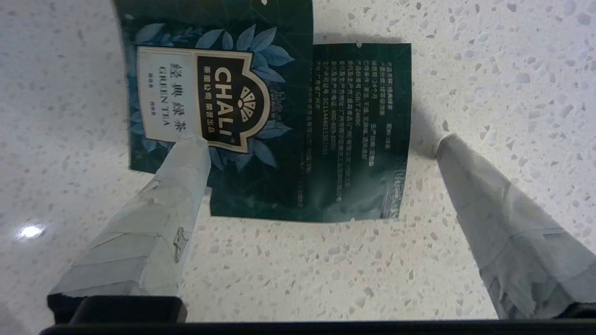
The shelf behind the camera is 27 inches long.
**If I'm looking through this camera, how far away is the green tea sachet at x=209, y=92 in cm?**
It's about 11.7 centimetres away.

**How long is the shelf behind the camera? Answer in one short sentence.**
The shelf is 27 inches long.

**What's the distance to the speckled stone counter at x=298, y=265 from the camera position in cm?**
It's 13.7 centimetres away.

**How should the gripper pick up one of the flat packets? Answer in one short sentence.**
Pinch it gently by an edge so the thin packet doesn't tear.

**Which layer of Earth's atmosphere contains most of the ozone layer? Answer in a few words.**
The stratosphere

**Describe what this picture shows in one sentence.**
Two dark green tea packets lie overlapping on a pale speckled surface, between two gripper fingers wrapped in whitish tape.

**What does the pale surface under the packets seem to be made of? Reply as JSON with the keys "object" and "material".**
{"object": "pale surface", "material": "speckled stone or a stone-like composite"}

